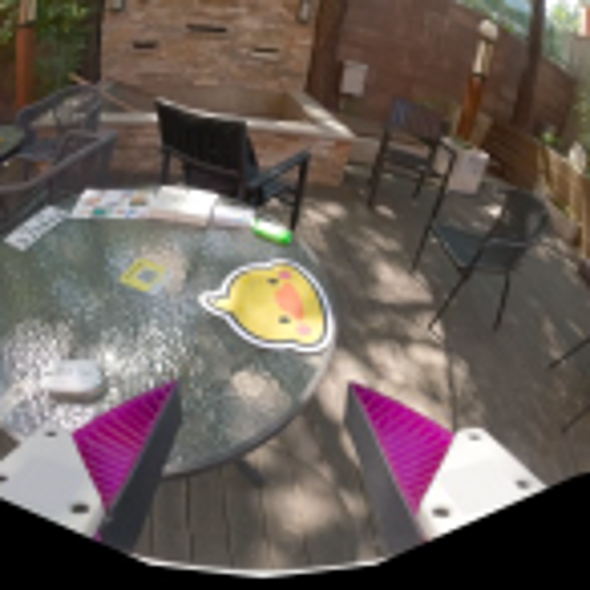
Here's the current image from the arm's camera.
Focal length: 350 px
Q1. depth from camera for pixel (365, 200)
[A] 4.6 ft [B] 9.2 ft
A1. B

Q2. depth from camera for pixel (414, 90)
[A] 9.5 ft [B] 13.9 ft
A2. B

Q3. depth from camera for pixel (292, 42)
[A] 34.3 ft [B] 11.3 ft [C] 19.7 ft [D] 59.9 ft
A3. B

Q4. depth from camera for pixel (46, 78)
[A] 8.1 ft [B] 15.4 ft
A4. A

Q5. depth from camera for pixel (466, 163)
[A] 7.2 ft [B] 15.5 ft [C] 22.7 ft [D] 10.6 ft
A5. D

Q6. depth from camera for pixel (341, 200)
[A] 8.9 ft [B] 4.5 ft
A6. A

Q7. Next, the distance between pixel (365, 200) and pixel (414, 90).
[A] 5.7 ft [B] 3.5 ft [C] 9.2 ft [D] 14.8 ft
A7. C

Q8. Tell me if pixel (426, 511) is nearer to the camera than 0.11 ft.
[A] No [B] Yes
A8. A

